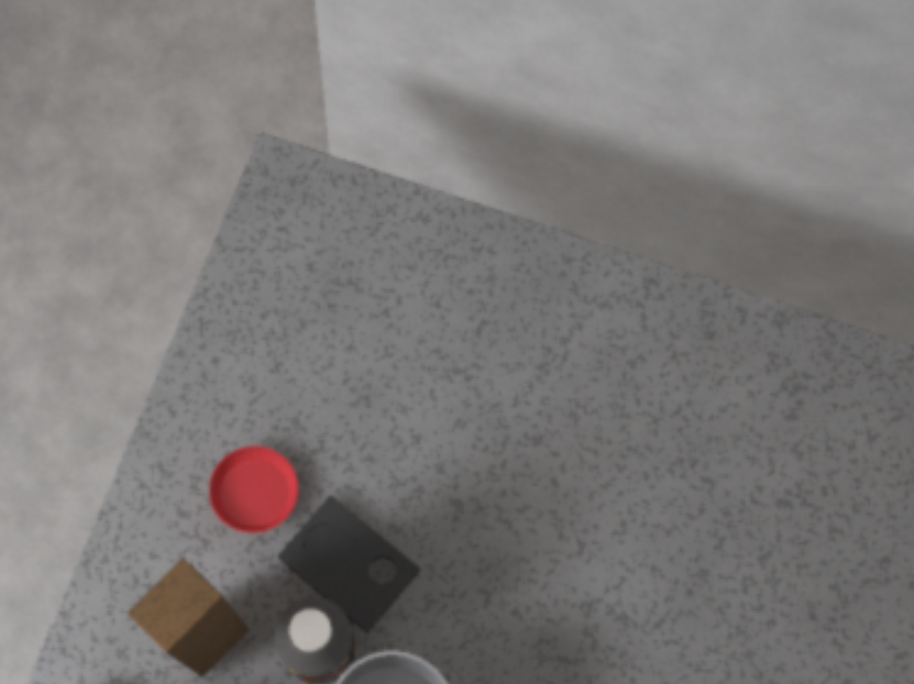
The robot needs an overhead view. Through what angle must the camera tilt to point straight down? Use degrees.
19
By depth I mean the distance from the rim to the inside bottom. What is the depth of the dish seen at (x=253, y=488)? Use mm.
12
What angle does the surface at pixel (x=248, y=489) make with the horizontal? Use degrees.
0
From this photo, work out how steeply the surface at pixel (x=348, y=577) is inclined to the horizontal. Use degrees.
0
